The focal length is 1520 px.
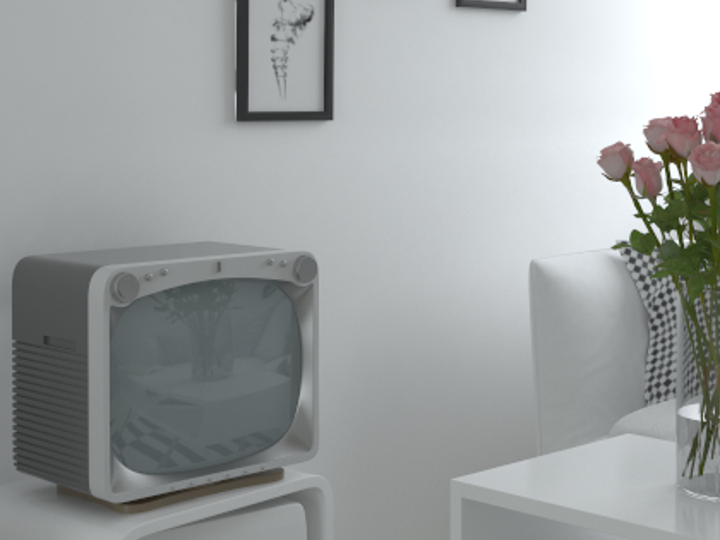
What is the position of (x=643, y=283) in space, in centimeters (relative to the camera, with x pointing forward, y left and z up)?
(329, -62, -3)

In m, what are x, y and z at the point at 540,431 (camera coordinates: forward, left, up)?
(3.18, -0.38, -0.33)

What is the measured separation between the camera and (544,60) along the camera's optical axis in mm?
3476

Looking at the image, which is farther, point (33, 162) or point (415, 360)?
point (415, 360)

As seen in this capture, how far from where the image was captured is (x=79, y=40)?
8.68 ft

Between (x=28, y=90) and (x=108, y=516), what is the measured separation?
736 millimetres

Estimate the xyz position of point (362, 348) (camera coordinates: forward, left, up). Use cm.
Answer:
(316, -1, -16)

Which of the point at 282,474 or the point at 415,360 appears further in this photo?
the point at 415,360

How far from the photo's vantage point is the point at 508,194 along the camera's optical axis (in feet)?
11.2

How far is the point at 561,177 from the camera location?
3.55 meters

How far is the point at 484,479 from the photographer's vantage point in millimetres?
2373

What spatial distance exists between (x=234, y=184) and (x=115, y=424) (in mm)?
707

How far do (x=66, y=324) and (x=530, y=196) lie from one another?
1434 millimetres

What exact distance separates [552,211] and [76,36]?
1326 millimetres

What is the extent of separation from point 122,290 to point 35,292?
0.68ft

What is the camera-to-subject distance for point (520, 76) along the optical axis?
342cm

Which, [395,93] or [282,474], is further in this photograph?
[395,93]

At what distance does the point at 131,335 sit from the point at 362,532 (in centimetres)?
104

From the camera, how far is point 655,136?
7.41 ft

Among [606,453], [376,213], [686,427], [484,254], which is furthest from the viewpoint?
[484,254]

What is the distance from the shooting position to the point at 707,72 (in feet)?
12.9

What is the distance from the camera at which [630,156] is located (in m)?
2.25

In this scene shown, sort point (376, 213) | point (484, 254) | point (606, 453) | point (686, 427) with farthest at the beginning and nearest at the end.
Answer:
point (484, 254) → point (376, 213) → point (606, 453) → point (686, 427)
